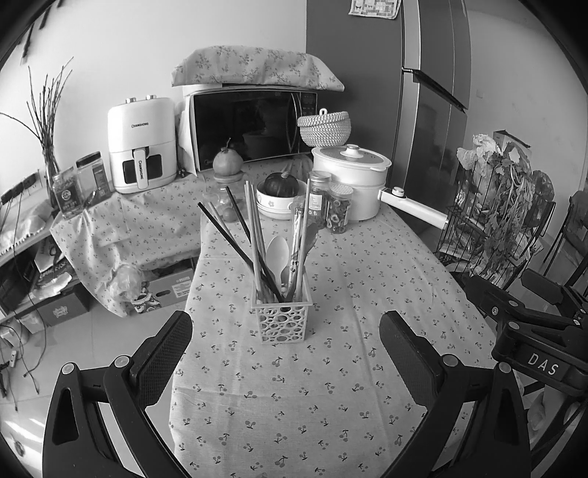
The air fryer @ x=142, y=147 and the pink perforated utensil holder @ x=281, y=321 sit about six hundred nineteen millimetres from each other.
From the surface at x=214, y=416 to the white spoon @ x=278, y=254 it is two hundred forty-nine millimetres.
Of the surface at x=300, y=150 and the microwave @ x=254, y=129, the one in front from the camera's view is the microwave @ x=254, y=129.
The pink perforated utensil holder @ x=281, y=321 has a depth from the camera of three hundred two millimetres.
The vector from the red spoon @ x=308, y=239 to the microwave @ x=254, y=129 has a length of five hundred twenty-five millimetres.
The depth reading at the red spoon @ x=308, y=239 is three hundred eighteen millimetres.
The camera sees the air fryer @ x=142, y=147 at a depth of five hundred eighteen millimetres.
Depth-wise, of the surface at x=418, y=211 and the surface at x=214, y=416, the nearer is the surface at x=214, y=416.
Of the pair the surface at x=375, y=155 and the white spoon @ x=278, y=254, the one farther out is the surface at x=375, y=155.
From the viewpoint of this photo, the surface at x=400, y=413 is two hundred twenty-three millimetres away.
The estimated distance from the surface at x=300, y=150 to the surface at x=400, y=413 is eight hundred thirty-nine millimetres.
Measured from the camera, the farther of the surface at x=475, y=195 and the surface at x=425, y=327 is the surface at x=475, y=195.
